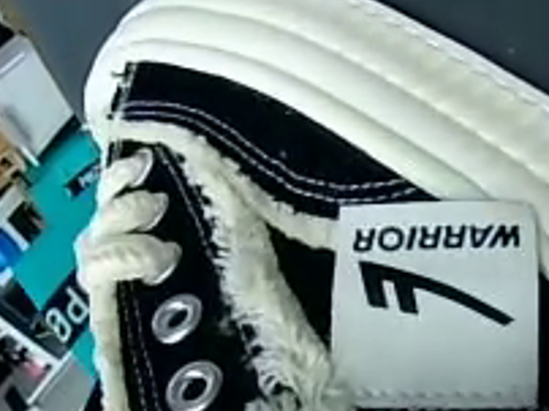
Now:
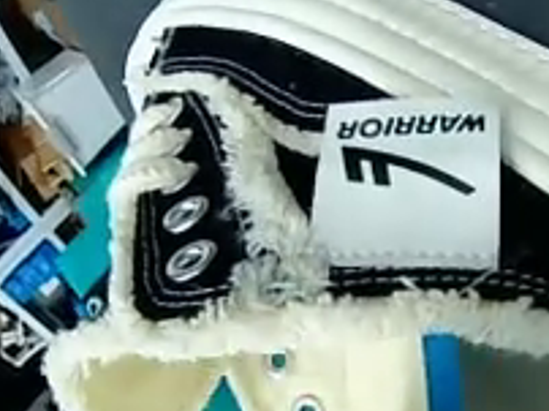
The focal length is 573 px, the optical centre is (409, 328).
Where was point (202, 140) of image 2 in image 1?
[182, 212]
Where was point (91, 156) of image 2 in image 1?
[42, 145]
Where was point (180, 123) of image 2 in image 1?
[153, 185]
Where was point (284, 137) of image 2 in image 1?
[278, 219]
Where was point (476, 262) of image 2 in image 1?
[515, 401]
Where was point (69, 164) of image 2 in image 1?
[21, 154]
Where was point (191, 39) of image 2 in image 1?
[158, 79]
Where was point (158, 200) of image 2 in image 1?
[141, 292]
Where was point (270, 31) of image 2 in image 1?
[251, 79]
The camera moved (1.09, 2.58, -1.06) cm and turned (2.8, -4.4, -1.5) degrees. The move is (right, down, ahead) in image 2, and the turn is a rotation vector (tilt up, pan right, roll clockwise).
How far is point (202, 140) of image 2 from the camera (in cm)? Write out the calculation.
Same point in image 1: (182, 212)
Lens distortion: too large to triangulate
Estimated depth ≈ 13.6 cm
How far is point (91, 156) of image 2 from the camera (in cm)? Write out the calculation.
Same point in image 1: (42, 145)
Lens distortion: too large to triangulate
Estimated depth ≈ 140.4 cm
